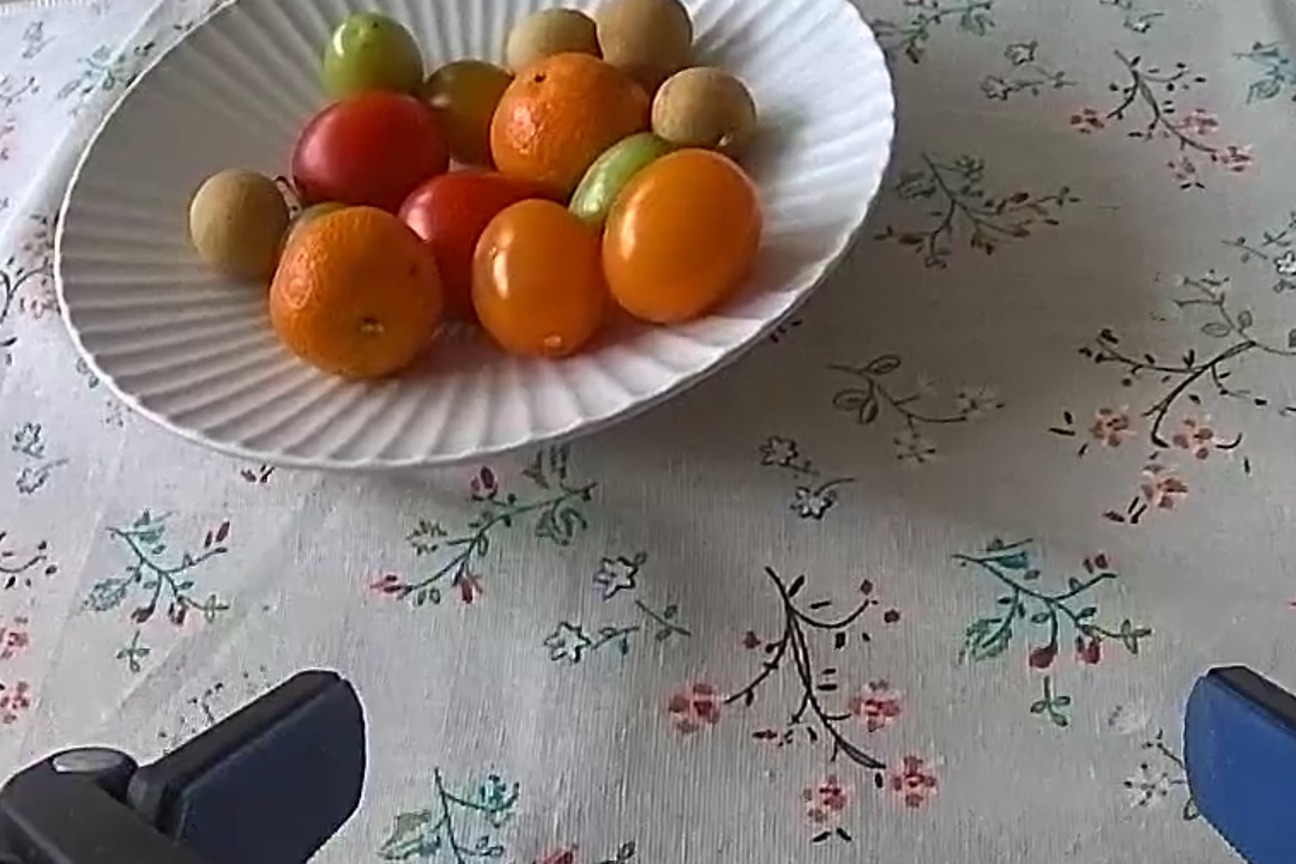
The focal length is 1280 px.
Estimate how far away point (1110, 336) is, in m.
0.304
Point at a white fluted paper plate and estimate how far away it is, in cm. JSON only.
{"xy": [180, 337], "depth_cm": 26.6}
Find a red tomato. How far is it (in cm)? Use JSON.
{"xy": [370, 151], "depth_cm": 29.6}
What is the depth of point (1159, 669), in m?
0.244
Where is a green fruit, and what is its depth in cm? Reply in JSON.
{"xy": [608, 175], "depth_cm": 27.5}
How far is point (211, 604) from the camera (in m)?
0.259
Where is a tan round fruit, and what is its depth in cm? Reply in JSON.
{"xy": [702, 105], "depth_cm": 29.0}
